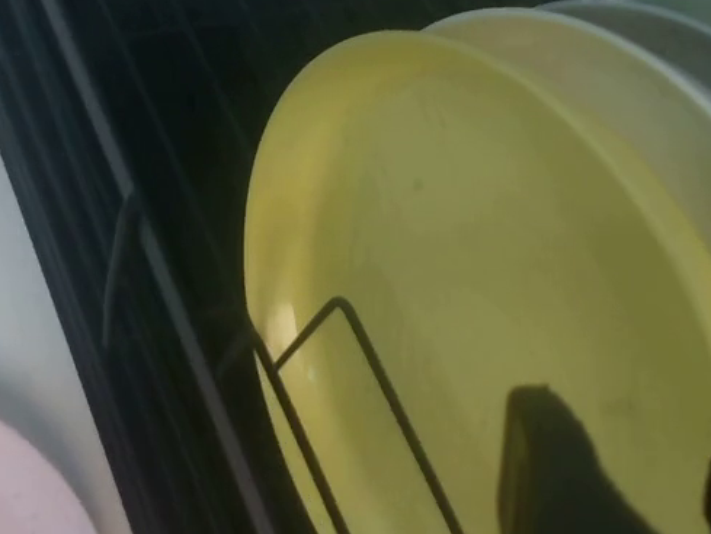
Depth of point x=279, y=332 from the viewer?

Around 29.9 cm.

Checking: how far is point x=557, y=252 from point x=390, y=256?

Around 6.3 cm.

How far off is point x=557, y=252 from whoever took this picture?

Around 20.6 cm.

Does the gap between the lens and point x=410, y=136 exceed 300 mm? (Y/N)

N.

